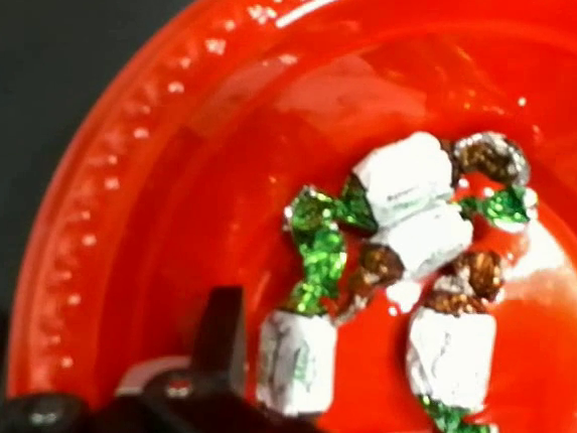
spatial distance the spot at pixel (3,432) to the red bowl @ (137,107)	5.7 cm.
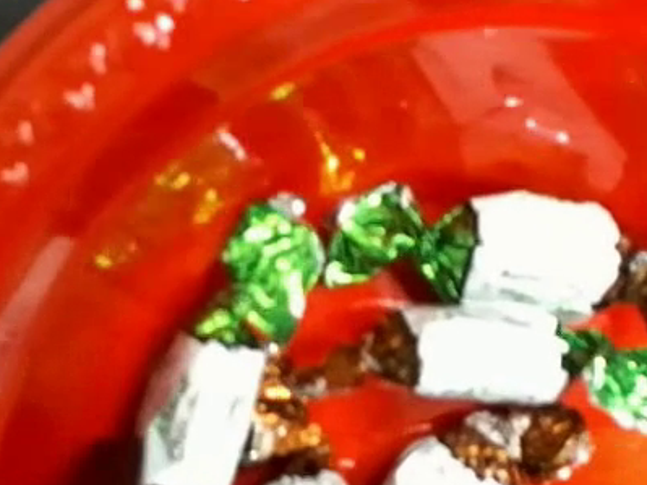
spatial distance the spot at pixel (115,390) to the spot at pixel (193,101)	4.5 cm.
